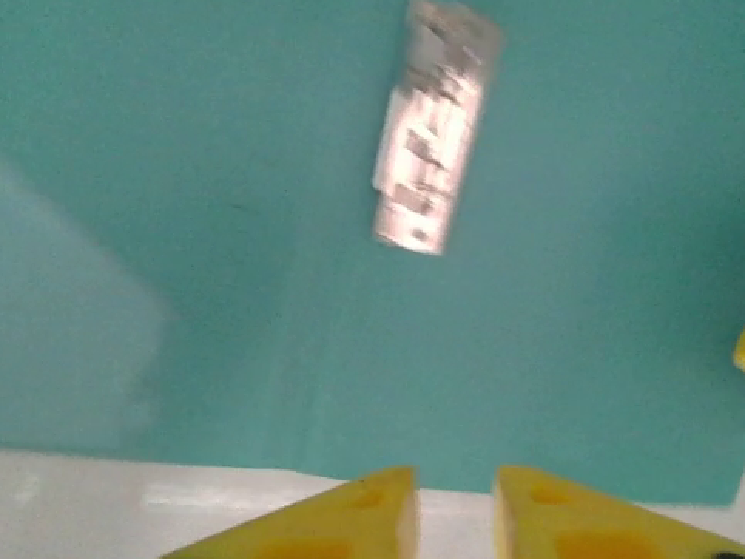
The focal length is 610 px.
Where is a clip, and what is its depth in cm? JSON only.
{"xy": [438, 122], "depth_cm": 25.2}
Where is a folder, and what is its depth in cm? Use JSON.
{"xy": [613, 209], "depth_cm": 28.6}
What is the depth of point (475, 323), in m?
0.274
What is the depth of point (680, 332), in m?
0.308
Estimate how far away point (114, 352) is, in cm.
23.1
